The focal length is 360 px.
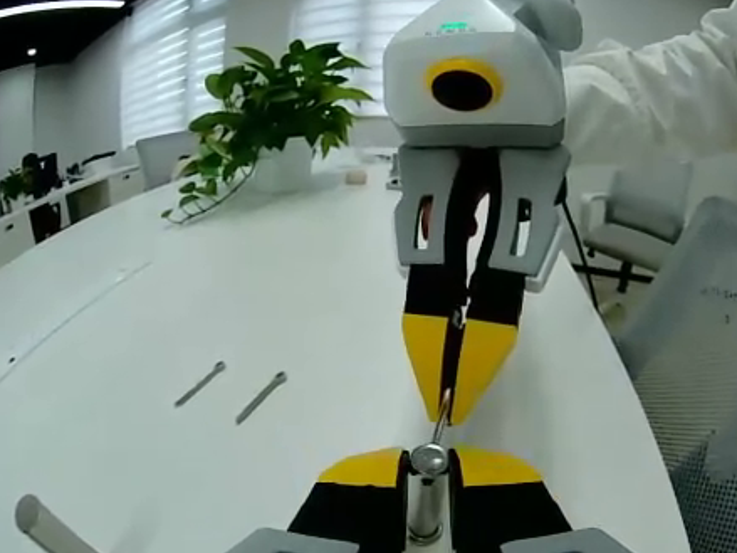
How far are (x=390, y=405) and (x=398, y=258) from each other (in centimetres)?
10.6

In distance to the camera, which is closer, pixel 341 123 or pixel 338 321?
pixel 338 321

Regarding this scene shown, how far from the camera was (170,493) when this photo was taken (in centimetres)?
14.8

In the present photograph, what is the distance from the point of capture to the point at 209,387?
229mm

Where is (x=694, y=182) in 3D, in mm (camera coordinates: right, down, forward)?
(2127, -684, 1575)

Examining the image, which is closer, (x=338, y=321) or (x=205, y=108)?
(x=338, y=321)

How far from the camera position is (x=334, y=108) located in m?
0.797

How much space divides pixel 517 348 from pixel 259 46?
2903 millimetres

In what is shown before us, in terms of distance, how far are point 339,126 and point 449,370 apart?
2.493ft

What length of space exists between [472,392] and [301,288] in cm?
25.9

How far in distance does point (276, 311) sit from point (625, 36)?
2577 mm

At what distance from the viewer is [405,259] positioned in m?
0.158

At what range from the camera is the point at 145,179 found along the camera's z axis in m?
1.294

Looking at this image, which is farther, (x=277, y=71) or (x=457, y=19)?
(x=277, y=71)

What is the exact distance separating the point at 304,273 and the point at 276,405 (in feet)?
0.657

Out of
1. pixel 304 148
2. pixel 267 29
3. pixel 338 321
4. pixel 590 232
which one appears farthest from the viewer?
pixel 267 29

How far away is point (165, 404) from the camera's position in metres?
0.211

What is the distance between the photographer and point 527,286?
13.7 centimetres

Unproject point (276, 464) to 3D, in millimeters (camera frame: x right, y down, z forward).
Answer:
(-55, 102, 174)

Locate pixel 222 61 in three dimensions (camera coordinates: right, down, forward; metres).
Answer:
(-1.284, -1.778, 2.411)

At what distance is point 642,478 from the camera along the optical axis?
13.5 cm

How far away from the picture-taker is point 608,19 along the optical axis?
1450mm

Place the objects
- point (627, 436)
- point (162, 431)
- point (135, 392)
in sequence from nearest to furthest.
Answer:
point (627, 436) → point (162, 431) → point (135, 392)
